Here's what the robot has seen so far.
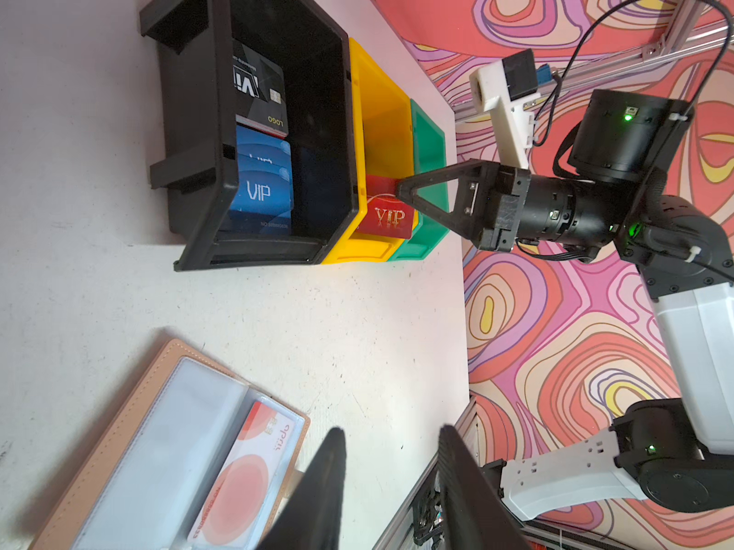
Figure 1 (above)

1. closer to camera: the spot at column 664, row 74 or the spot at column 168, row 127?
In this photo, of the spot at column 664, row 74 and the spot at column 168, row 127, the one closer to the camera is the spot at column 168, row 127.
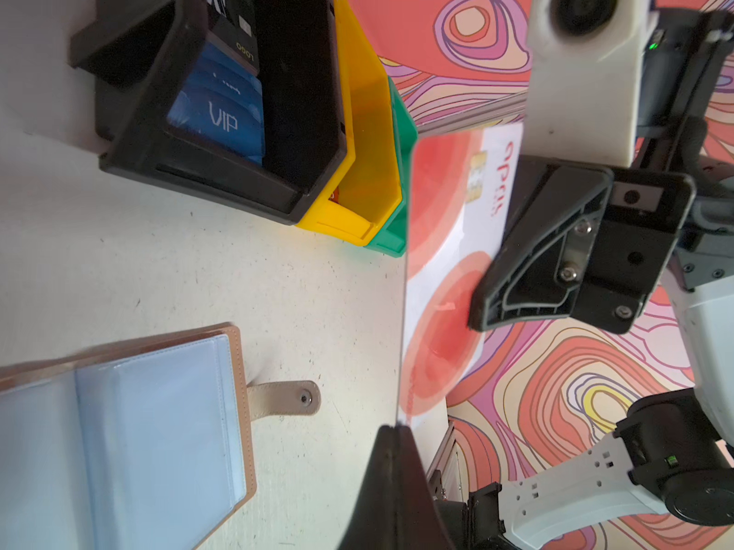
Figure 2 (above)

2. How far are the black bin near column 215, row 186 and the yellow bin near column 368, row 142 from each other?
The distance separating the black bin near column 215, row 186 and the yellow bin near column 368, row 142 is roughly 21 cm.
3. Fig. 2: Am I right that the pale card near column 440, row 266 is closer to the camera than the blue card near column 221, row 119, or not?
yes
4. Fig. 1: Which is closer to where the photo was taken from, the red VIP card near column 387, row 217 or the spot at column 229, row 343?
Between the red VIP card near column 387, row 217 and the spot at column 229, row 343, the one that comes first in depth is the spot at column 229, row 343.
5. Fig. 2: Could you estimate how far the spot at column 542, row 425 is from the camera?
From the lens, the spot at column 542, row 425 is about 69 cm away.
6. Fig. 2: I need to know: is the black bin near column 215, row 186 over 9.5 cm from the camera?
yes
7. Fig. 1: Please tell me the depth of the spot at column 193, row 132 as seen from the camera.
The picture puts the spot at column 193, row 132 at a depth of 19 cm.
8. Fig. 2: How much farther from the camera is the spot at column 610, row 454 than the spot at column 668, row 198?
Subtracting the depth of the spot at column 668, row 198 from that of the spot at column 610, row 454 gives 20 cm.
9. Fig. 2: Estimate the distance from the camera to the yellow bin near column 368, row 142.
The distance between the lens and the yellow bin near column 368, row 142 is 34 cm.
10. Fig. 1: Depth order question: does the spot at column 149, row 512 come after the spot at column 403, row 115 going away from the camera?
no
